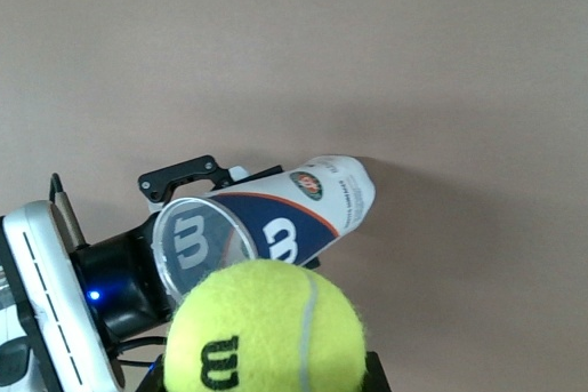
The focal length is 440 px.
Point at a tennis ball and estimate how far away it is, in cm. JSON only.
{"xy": [265, 350], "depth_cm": 11.4}
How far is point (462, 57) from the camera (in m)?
0.35
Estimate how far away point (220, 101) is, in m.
0.47
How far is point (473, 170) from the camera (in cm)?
36.9
